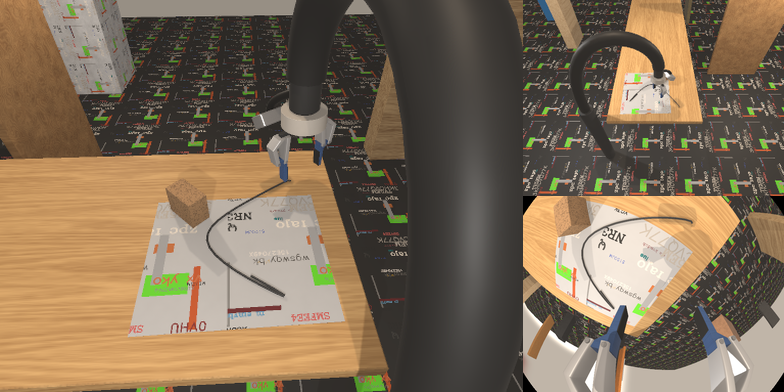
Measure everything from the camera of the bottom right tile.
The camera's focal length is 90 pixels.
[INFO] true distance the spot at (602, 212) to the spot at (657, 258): 164 millimetres
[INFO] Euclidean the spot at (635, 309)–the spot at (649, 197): 292 millimetres
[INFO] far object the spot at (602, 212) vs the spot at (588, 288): The spot at (588, 288)
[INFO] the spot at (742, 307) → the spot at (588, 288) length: 2340 millimetres
